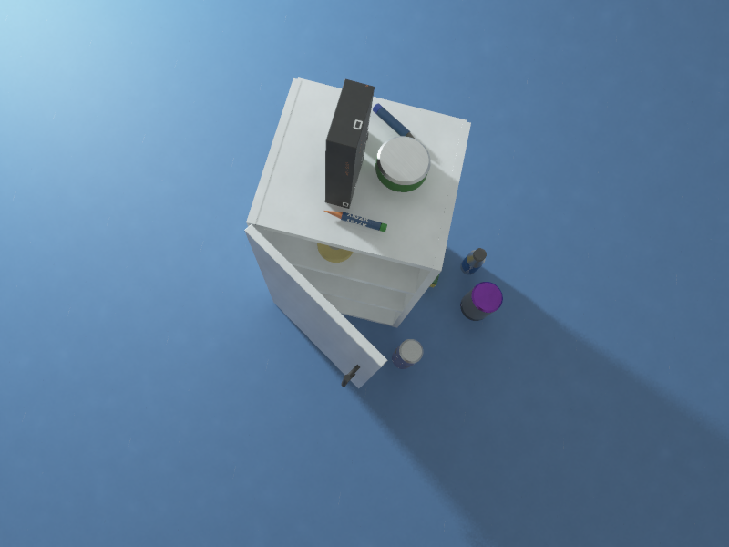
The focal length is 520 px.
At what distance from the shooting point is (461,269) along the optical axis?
4.328 feet

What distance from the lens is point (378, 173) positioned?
81.5cm

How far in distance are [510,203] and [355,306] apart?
508 mm

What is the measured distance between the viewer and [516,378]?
4.121 feet

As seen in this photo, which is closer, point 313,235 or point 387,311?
point 313,235

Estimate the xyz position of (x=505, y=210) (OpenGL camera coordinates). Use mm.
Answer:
(376, 169, -1380)

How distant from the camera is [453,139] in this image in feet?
2.83

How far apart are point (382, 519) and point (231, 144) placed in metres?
0.99

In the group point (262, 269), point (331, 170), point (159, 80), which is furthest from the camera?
point (159, 80)

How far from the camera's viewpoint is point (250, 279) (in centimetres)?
127.4

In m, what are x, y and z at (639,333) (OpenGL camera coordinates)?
(0.697, -0.152, -1.313)

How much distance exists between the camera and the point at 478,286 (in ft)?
3.93

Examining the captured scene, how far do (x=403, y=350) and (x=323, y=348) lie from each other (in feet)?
0.58

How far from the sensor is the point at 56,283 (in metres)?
1.24

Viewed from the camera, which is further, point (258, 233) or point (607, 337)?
point (607, 337)

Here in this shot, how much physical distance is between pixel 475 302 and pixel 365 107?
0.65 meters

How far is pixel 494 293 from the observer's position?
1197 millimetres

